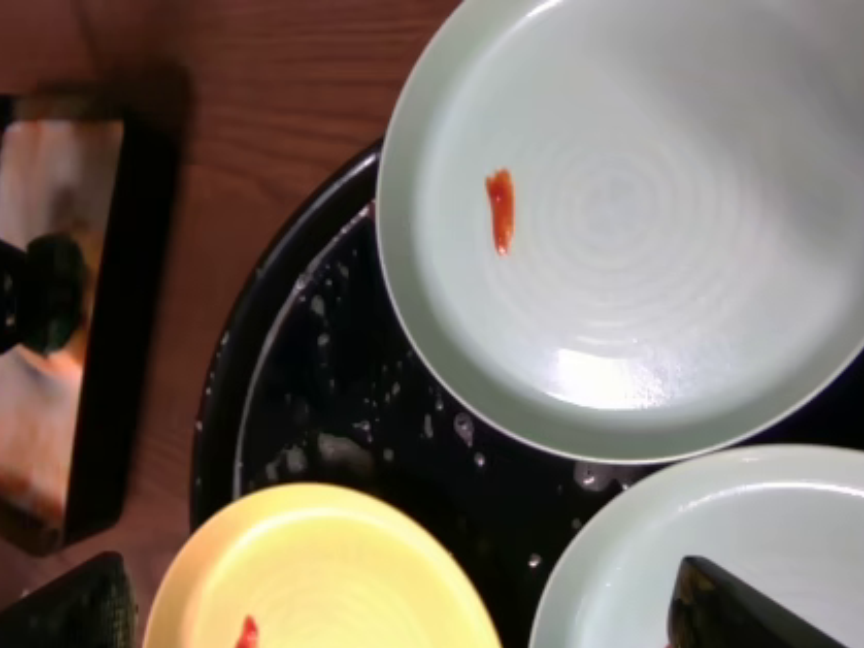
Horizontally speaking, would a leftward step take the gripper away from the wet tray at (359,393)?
no

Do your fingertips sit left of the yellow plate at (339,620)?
no

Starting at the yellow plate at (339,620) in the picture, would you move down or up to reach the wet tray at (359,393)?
up

